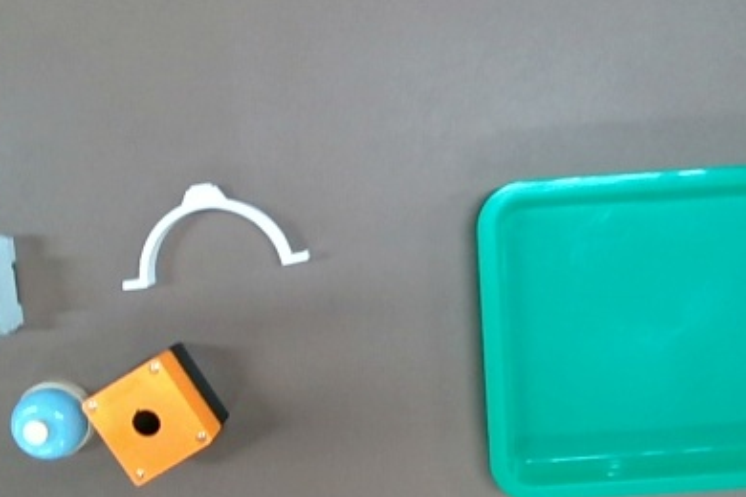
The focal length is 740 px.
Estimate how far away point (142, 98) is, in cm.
58.7
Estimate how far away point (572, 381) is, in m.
0.624
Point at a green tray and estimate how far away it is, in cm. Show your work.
Pixel: (691, 325)
Endpoints: (684, 171), (704, 488)
Size in pixels = sqrt((704 - 684)**2 + (488 - 171)**2) = 318 px
True size ~ 25.9 cm
Distance = focal length * true size / size in pixels = 740 * 25.9 / 318 = 60.3 cm
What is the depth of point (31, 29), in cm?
57.8
